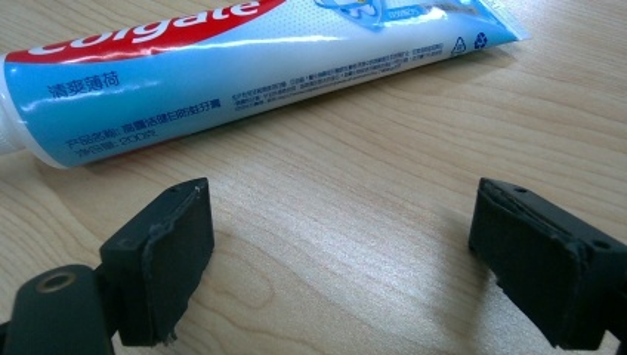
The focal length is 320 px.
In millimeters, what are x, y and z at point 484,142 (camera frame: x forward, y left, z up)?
(121, -65, 13)

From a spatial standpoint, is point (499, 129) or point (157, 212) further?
point (499, 129)

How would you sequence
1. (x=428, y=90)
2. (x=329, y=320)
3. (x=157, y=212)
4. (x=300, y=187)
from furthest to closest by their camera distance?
(x=428, y=90), (x=300, y=187), (x=329, y=320), (x=157, y=212)

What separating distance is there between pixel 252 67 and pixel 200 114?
0.076 feet

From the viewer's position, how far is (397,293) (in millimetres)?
96

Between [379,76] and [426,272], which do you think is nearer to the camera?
[426,272]

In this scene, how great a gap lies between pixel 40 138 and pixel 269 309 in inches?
3.22

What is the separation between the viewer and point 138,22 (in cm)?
15.6

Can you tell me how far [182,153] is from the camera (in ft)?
0.393

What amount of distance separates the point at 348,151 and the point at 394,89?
0.121 feet

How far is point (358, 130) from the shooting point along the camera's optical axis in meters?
0.124

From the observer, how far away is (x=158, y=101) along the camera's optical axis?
98 millimetres

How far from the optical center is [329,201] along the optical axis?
0.110m

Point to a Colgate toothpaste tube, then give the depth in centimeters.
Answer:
(222, 59), 10.2 centimeters

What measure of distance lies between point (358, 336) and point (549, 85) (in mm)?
128

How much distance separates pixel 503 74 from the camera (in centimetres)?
13.7

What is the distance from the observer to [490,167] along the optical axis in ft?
0.380

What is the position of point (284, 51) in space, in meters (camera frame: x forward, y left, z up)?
(0.108, 0.010, 0.042)
